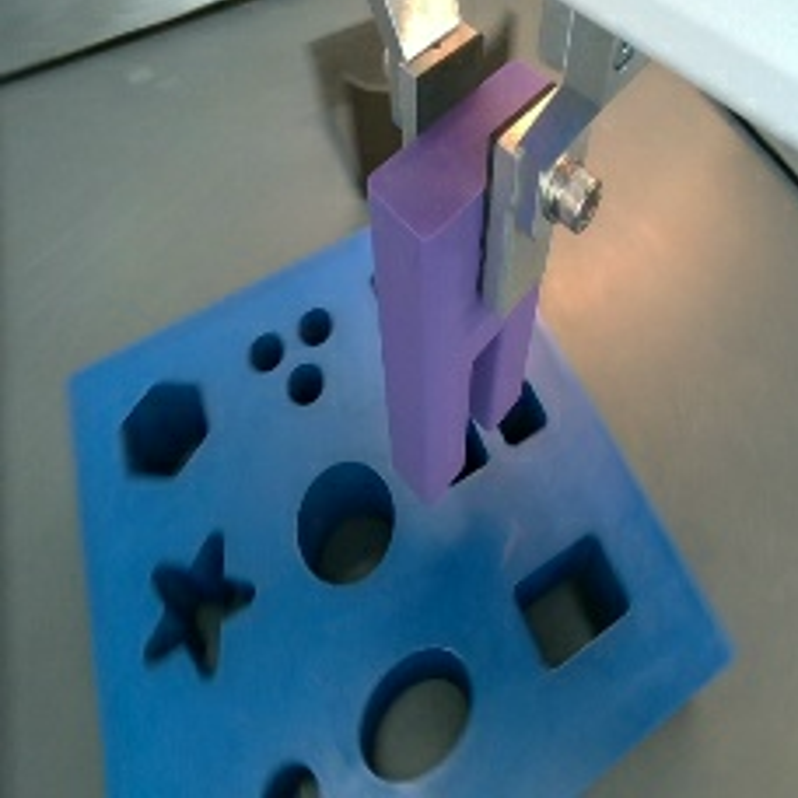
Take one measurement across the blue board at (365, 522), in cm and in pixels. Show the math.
Real span ≈ 24.7 cm
Edge pixels: (85, 549), (646, 497)
Span in the image = √((646 − 85)² + (549 − 497)²) = 563 px
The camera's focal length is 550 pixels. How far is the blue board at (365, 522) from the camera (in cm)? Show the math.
Depth = focal length × real span ÷ span in the image = 550 × 24.7 ÷ 563 = 24.1 cm
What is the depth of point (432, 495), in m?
0.203
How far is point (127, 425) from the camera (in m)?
0.265
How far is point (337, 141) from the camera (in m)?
0.422
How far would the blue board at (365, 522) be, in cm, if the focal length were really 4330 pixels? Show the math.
Depth = focal length × real span ÷ span in the image = 4330 × 24.7 ÷ 563 = 190.0 cm
